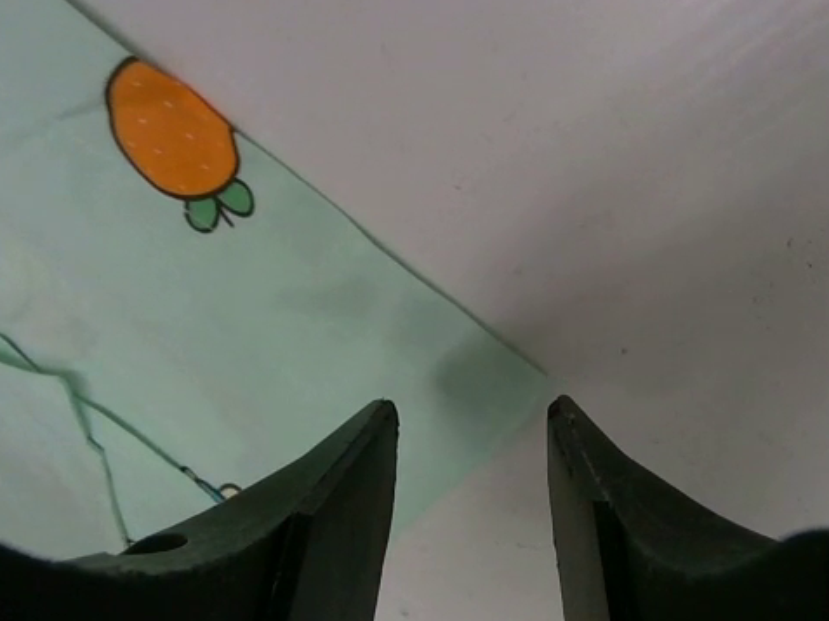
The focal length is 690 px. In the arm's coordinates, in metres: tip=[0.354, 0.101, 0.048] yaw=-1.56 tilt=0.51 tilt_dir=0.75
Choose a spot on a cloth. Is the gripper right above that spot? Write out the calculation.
Cloth: pixel (157, 267)
Where the gripper would land: (499, 373)
Gap right in the picture ≈ -0.095 m
Gap up in the picture ≈ 0.016 m
Picture right, in the arm's axes = (cos(yaw), sin(yaw)) = (cos(-1.56), sin(-1.56)) = (0.011, -1.000)
Picture up, in the arm's axes = (-sin(yaw), cos(yaw)) = (1.000, 0.011)
Move = gap right * picture right + gap up * picture up = -0.095 * (0.011, -1.000) + 0.016 * (1.000, 0.011) = (0.015, 0.095) m
New position = tip + move = (0.354, 0.101) + (0.015, 0.095) = (0.369, 0.196) m
Length of the move = sqrt(0.015^2 + 0.095^2) = 0.096 m
Lined up (within 0.02 m)? 0.096 >= 0.02, so no
